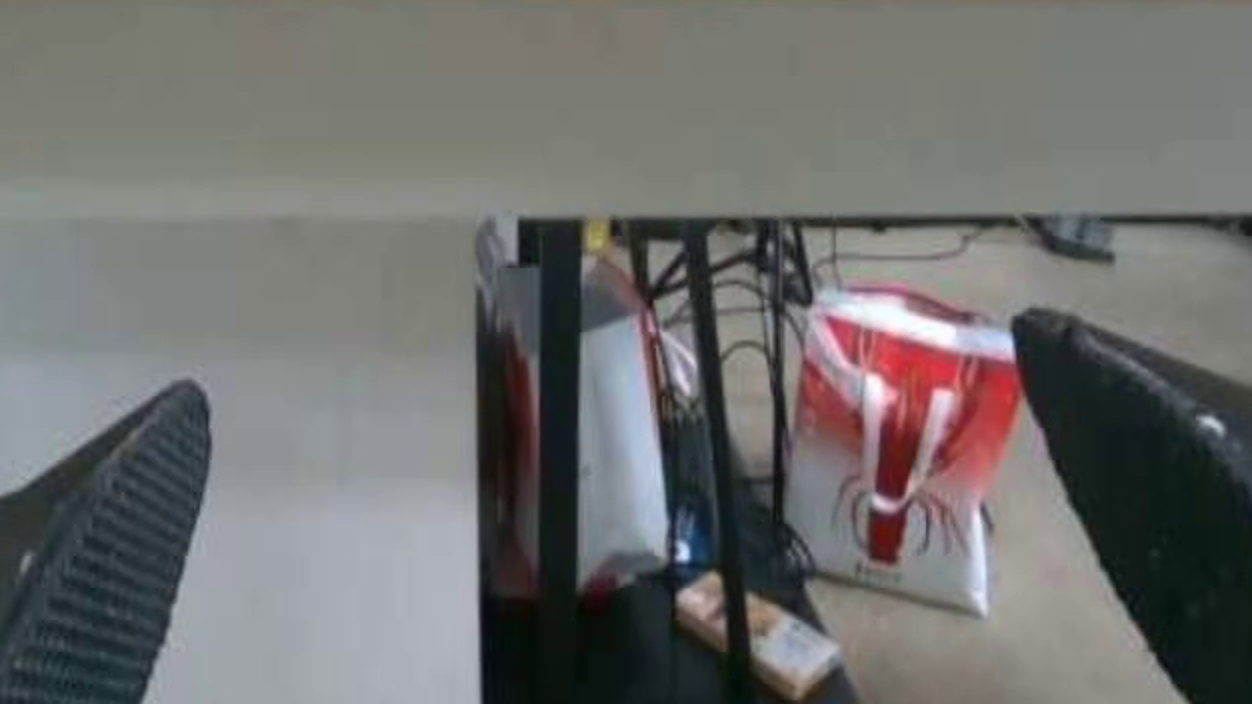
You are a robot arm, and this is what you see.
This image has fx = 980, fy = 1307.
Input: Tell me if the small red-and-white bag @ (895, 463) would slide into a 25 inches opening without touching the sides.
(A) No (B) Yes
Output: (B)
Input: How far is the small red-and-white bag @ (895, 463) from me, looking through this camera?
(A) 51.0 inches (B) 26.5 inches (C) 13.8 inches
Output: (A)
